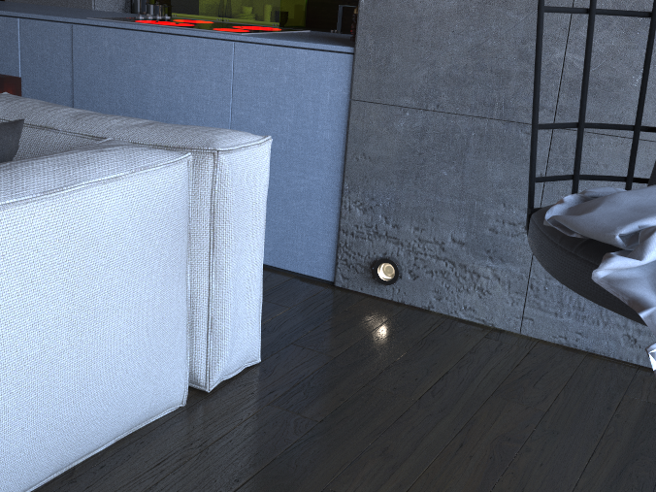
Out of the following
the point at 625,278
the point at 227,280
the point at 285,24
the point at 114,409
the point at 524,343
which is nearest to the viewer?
the point at 625,278

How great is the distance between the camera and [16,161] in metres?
1.74

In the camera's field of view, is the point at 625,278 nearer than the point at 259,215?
Yes

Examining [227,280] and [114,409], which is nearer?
[114,409]

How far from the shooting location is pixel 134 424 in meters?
2.01

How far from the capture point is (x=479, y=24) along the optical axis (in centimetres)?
264

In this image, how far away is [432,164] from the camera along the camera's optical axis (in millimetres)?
2818

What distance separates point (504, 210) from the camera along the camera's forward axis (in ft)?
8.98

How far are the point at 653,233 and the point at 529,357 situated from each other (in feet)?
5.06

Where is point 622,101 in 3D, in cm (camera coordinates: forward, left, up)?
(250, -83, 41)

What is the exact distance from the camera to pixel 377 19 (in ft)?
9.16

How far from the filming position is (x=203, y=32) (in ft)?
10.3

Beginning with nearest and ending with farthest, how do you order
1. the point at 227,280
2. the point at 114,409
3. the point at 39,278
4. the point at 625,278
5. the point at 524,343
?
the point at 625,278, the point at 39,278, the point at 114,409, the point at 227,280, the point at 524,343

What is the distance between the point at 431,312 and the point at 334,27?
3.72 metres

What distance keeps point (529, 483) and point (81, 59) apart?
2.44 m

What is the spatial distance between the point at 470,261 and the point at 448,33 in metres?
0.72

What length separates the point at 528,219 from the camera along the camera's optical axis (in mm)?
1655

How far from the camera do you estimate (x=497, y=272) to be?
280 centimetres

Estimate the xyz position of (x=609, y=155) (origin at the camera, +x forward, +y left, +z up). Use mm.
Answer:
(2553, -811, 260)

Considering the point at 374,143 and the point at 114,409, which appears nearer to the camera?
the point at 114,409

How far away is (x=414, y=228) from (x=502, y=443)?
947mm

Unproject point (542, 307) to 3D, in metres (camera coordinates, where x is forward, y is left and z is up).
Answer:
(2.75, -0.67, -0.19)

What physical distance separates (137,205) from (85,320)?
0.28m
